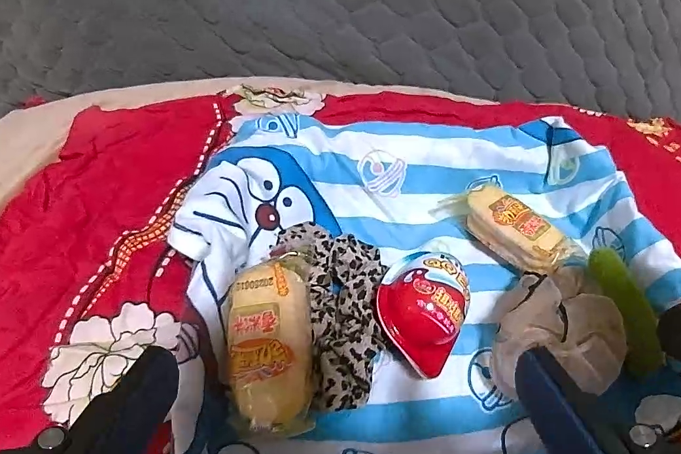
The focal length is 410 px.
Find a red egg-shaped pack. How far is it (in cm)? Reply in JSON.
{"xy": [425, 311], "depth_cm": 19.3}
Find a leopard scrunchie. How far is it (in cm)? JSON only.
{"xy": [344, 308], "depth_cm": 21.2}
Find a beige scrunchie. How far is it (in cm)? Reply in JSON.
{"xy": [560, 334], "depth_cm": 18.8}
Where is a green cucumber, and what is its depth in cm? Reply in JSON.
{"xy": [625, 308], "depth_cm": 19.2}
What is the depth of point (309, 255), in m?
0.225
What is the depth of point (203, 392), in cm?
17.3
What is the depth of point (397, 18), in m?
0.444
